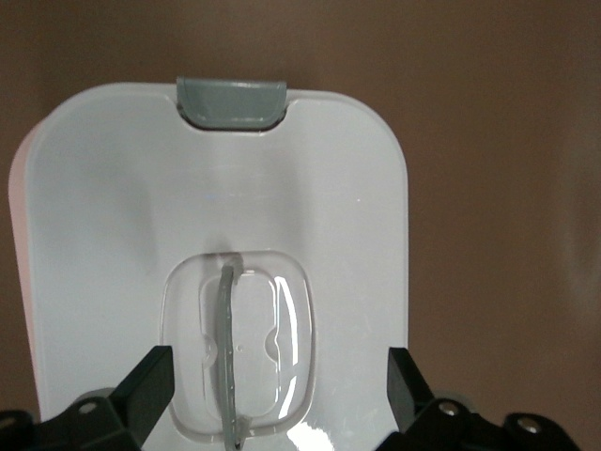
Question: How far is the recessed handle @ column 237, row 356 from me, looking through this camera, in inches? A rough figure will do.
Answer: 9 inches

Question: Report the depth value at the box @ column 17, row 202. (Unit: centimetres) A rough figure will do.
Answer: 20 centimetres

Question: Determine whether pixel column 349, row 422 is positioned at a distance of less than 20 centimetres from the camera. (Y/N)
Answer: N

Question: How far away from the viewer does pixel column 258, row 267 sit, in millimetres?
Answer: 237 millimetres

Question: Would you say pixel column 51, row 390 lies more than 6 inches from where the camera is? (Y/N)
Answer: Y

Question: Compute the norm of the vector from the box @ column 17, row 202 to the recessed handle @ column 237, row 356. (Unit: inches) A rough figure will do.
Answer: 6 inches

